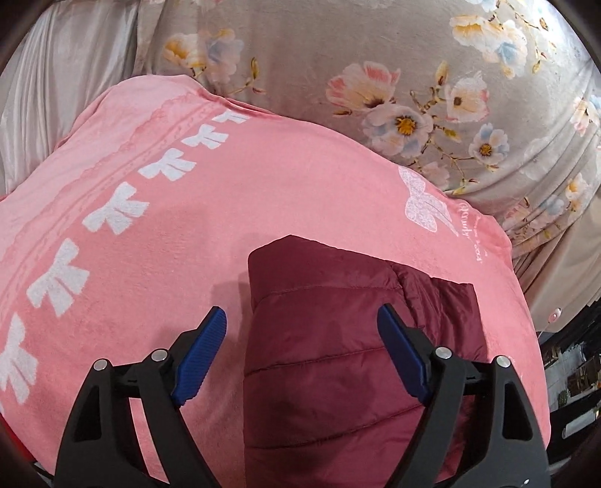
depth to point 155,260: 254 millimetres
depth order the dark red quilted jacket at 338,338 vs the pink blanket at 180,240 - farther: the pink blanket
lens-to-grey floral bedsheet at 394,75 distance: 453 millimetres
depth of point 134,97: 411 millimetres
